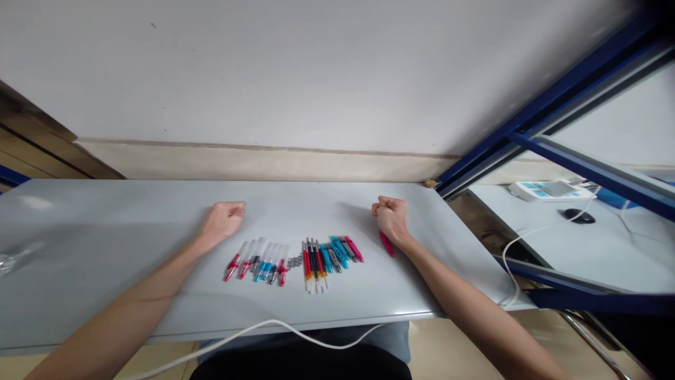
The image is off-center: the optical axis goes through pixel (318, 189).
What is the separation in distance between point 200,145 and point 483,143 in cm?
66.6

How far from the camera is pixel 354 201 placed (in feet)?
1.489

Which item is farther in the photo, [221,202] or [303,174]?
[303,174]

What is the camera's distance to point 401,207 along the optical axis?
33.2 centimetres

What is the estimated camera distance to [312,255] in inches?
12.84

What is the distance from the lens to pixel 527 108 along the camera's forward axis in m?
0.323

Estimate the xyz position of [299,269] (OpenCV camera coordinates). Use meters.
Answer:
(-0.035, 0.196, 0.307)

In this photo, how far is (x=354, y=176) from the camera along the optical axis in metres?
0.492

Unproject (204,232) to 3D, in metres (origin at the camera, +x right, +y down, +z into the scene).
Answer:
(-0.201, 0.101, 0.297)

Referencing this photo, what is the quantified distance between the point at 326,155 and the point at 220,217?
290 mm

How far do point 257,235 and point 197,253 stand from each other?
0.344 ft

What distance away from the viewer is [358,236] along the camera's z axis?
370 mm

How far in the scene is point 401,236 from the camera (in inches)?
12.55

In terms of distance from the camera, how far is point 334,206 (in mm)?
433

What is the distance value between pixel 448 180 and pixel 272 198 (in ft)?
1.697

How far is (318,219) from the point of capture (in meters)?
0.393

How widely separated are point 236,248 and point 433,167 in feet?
1.842

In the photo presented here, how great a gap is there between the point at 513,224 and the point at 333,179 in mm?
506

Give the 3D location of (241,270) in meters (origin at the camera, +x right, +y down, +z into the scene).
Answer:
(-0.136, 0.190, 0.295)
